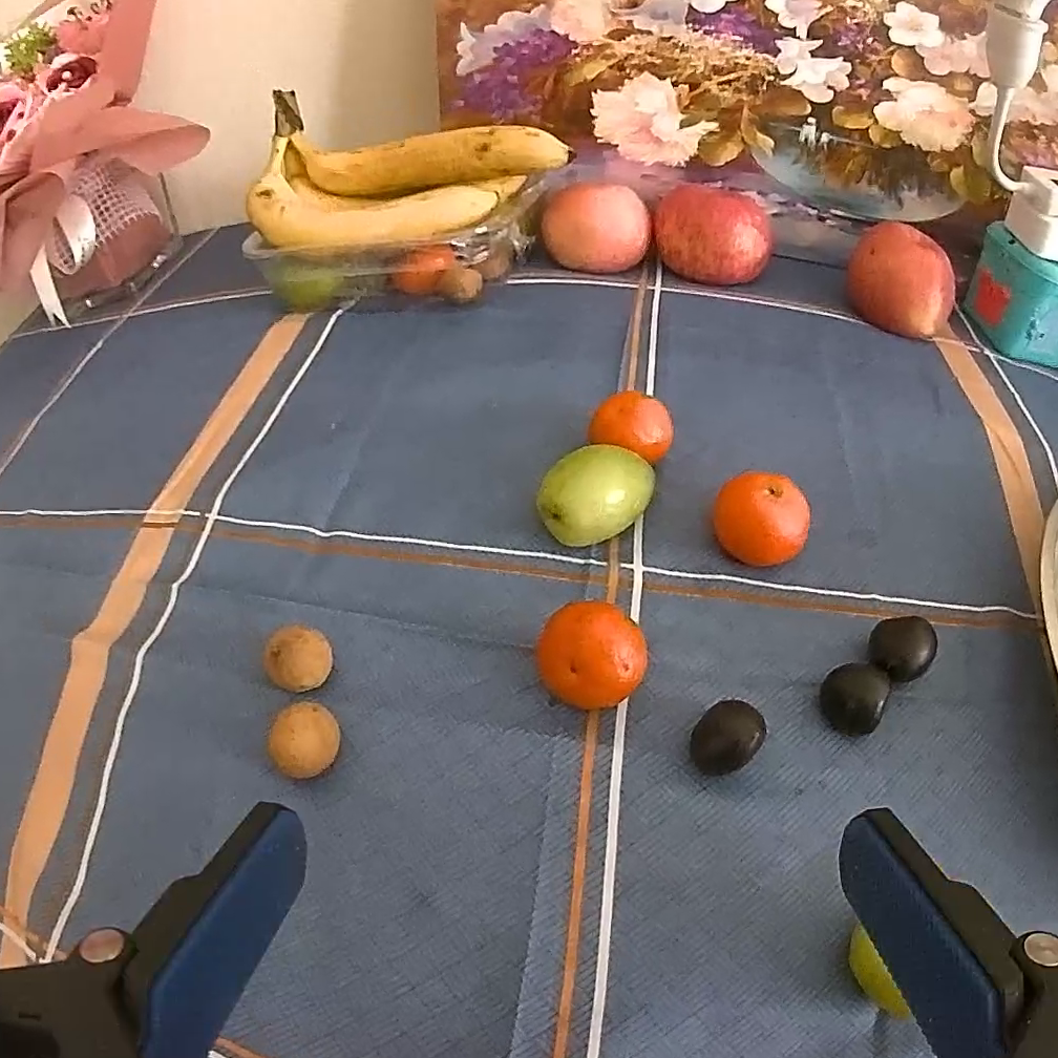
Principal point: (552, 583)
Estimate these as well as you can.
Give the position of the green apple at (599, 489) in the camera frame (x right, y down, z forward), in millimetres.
13, -48, 240
